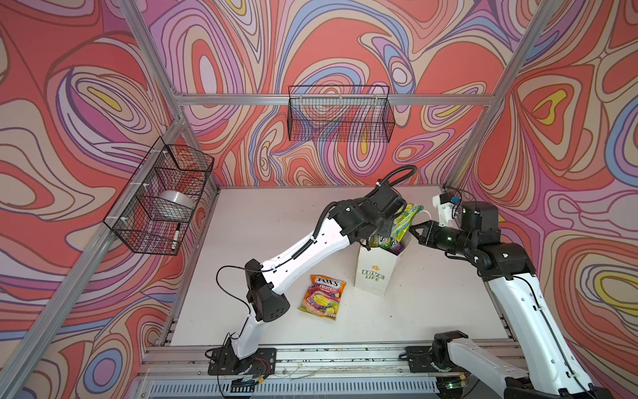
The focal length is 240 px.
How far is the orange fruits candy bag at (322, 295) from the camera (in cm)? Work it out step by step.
Real size ≈ 12.5 cm
Endpoints: (305, 290), (340, 300)
Size in the image = √((340 − 305)² + (300 − 290)²) = 36 px
Distance from the camera = focal length × real size ÷ size in the image = 240 × 12.5 ÷ 36 = 83.3 cm
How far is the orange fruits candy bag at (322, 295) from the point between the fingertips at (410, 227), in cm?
37.9
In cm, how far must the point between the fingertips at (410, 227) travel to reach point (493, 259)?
26.4
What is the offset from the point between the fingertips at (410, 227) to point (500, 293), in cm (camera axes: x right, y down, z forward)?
7.3, 10.4, -25.5
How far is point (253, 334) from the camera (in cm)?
56.2
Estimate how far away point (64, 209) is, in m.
0.532
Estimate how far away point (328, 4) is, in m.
0.736
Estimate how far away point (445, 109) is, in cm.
98.7
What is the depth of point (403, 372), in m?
0.734
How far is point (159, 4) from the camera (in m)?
0.718
